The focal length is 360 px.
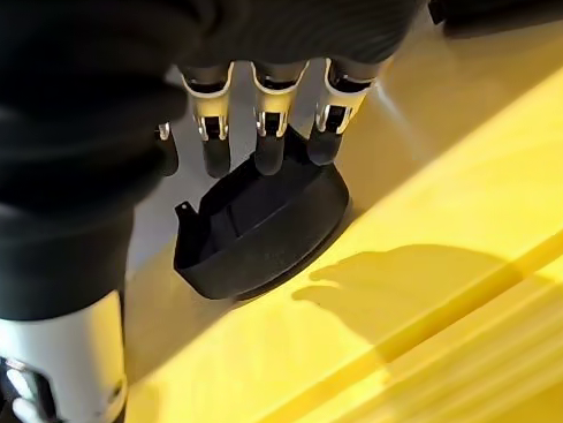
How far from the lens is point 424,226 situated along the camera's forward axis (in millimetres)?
180

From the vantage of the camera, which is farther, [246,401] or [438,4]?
[438,4]

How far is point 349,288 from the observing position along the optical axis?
0.179 meters

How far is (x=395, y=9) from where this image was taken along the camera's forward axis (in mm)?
81

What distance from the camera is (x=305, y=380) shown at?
0.473 feet

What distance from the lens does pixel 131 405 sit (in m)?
0.242

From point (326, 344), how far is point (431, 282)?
49mm

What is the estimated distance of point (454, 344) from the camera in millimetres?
119

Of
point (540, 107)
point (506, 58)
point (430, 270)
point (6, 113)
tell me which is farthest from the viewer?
point (506, 58)

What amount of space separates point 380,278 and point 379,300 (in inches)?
0.57

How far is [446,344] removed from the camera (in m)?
0.120

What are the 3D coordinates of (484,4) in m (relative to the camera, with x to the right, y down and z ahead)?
(0.200, -0.206, 0.396)

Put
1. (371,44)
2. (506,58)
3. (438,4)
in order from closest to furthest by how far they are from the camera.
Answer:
(371,44) < (506,58) < (438,4)

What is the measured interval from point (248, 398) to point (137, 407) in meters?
0.121

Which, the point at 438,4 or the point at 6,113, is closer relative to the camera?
the point at 6,113

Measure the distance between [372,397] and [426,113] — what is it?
0.793 feet

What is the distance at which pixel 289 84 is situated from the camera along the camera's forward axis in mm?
159

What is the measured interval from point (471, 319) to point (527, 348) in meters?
0.018

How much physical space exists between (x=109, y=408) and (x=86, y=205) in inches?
2.17

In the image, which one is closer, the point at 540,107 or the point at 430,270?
the point at 430,270

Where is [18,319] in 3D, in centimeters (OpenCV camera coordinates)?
(-4.6, 1.9, 5.8)

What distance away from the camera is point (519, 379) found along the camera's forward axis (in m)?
0.121

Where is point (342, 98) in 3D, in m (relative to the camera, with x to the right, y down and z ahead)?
(0.023, -0.043, 0.146)
